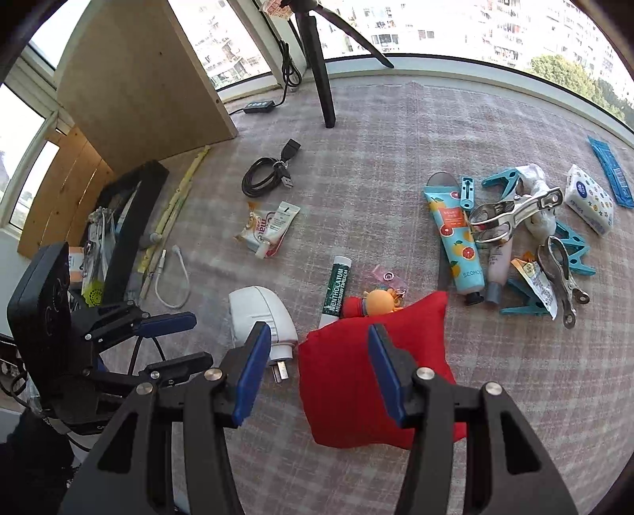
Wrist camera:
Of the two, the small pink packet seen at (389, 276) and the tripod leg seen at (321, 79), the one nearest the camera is the small pink packet.
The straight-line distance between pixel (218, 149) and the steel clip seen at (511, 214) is 42.3 centimetres.
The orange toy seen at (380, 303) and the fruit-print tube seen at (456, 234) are 8.7 centimetres apart.
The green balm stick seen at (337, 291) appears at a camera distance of 20.3 centimetres.
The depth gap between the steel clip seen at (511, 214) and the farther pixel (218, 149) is 21.1 centimetres.
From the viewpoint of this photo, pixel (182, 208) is 34.0 centimetres away.
